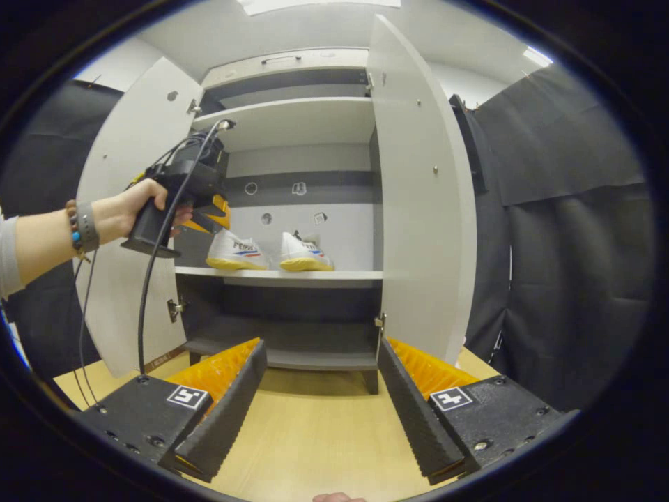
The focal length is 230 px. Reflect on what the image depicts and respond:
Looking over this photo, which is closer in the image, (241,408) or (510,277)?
(241,408)

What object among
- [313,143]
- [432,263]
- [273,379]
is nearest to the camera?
[432,263]

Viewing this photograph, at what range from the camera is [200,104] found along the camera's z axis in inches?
15.95

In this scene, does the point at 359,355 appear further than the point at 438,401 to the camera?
Yes

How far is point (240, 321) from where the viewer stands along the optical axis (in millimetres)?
561

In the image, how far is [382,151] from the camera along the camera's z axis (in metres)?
0.375

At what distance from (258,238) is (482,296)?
1.035 metres

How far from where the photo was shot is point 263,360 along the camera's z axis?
13.0 centimetres

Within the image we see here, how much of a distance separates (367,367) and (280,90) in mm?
851

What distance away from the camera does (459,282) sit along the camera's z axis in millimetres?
143

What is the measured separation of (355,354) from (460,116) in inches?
55.69

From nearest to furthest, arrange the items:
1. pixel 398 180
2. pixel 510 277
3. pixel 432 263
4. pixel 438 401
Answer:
pixel 438 401 → pixel 432 263 → pixel 398 180 → pixel 510 277

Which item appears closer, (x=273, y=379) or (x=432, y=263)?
(x=432, y=263)

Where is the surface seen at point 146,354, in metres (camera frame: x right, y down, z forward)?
(-0.357, 0.225, 0.264)

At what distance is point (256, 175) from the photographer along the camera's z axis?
0.680 metres

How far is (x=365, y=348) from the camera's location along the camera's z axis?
0.431 m

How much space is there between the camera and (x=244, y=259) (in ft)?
1.341

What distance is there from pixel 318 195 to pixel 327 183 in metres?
0.053

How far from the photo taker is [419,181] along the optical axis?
0.220m

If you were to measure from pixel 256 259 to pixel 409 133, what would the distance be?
1.256ft

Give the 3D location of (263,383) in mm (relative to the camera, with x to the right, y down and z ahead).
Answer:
(-163, 357, 421)

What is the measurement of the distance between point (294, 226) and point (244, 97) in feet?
1.754

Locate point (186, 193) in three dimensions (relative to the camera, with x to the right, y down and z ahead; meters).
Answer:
(-0.190, -0.086, 0.233)
